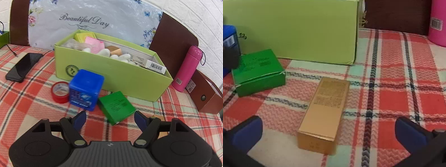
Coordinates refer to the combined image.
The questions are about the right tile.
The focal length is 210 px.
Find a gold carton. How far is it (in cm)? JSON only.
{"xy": [323, 115], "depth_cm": 17.5}
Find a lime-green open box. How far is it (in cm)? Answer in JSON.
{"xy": [299, 28], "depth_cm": 26.1}
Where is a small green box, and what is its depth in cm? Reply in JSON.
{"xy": [258, 71], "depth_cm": 23.1}
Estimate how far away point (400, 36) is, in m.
0.35
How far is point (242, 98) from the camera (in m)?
0.22
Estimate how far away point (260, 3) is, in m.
0.25
